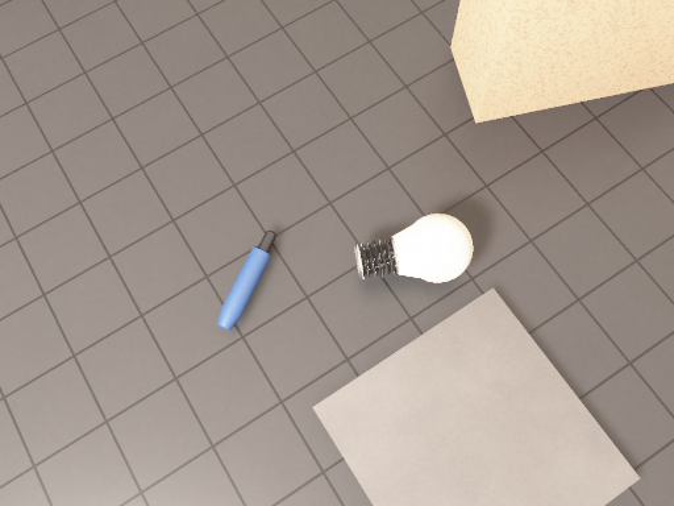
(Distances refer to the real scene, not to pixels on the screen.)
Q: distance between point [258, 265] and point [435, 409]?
~9.9 centimetres

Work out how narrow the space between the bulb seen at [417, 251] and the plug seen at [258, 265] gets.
~3.8 centimetres

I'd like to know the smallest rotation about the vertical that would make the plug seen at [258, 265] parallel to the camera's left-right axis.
~66 deg

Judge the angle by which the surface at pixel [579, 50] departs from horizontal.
~90 deg

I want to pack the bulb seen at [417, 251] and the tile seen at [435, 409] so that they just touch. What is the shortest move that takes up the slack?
~1.3 centimetres

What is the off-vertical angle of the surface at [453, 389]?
~90 deg

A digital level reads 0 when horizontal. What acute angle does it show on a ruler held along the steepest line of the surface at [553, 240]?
~0 deg

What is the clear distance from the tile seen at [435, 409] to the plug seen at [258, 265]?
~5.0 centimetres

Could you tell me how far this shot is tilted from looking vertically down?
~20 deg

